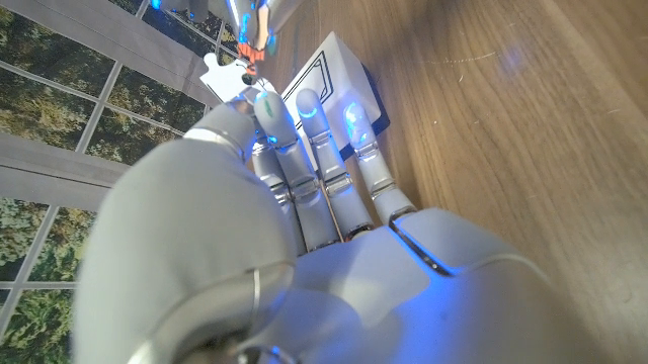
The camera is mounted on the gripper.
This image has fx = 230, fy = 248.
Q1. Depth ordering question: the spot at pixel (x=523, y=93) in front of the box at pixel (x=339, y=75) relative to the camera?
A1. yes

